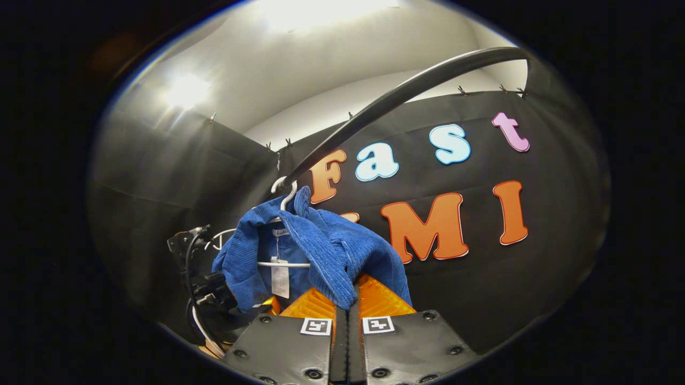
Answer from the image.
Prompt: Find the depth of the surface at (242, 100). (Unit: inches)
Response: 65.6 in

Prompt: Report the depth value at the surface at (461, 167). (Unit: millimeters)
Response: 654 mm

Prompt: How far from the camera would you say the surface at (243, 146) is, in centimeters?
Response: 103.5 cm

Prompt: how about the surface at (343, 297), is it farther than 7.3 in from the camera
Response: No

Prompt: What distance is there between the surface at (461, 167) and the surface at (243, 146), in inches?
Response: 53.2 in

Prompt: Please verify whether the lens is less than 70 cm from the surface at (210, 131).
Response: No

